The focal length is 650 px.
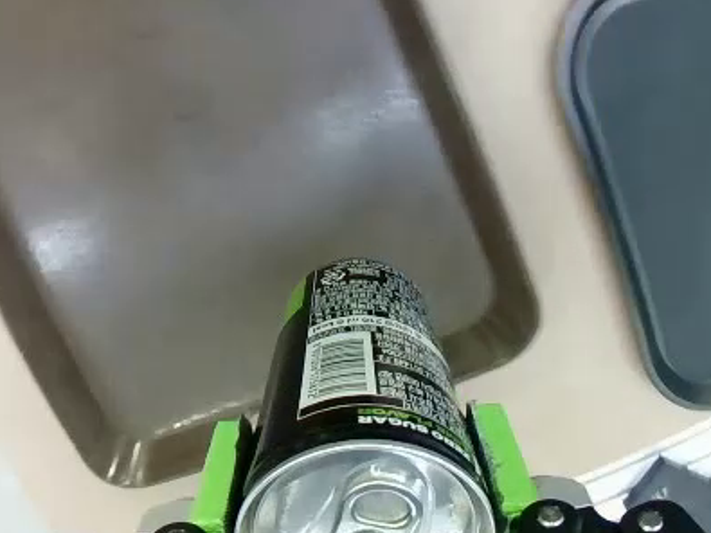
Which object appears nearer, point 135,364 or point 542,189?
point 542,189

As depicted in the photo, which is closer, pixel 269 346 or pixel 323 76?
pixel 323 76

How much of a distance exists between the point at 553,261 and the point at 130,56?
254 millimetres

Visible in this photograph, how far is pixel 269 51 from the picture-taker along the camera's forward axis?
12.57 inches

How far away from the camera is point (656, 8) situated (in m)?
0.301

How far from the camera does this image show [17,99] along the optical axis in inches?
13.12

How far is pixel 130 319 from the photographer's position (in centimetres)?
36.7

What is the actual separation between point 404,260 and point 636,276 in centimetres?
13.1

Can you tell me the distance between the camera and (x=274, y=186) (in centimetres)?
33.9

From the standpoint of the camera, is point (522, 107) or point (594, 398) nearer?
point (522, 107)

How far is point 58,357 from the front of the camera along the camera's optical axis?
14.59 inches

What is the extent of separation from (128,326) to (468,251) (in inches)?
7.89

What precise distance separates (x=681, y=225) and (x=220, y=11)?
0.274 m

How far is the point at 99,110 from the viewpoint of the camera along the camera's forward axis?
332 mm

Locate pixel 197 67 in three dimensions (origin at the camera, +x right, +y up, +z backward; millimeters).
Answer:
(-82, 104, -323)

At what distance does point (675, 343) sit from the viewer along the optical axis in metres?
0.353

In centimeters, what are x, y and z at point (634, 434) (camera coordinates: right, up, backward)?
(17.4, -10.5, -37.4)

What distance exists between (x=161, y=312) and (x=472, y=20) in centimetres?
23.5

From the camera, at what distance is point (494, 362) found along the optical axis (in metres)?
0.342

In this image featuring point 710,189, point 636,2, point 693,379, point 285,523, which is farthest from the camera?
point 693,379

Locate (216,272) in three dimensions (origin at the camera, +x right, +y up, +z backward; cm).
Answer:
(-7.7, -0.4, -35.6)

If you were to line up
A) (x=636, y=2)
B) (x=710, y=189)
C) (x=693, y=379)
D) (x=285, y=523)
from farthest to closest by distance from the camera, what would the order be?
(x=693, y=379) > (x=710, y=189) > (x=636, y=2) > (x=285, y=523)

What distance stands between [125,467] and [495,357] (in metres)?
0.237
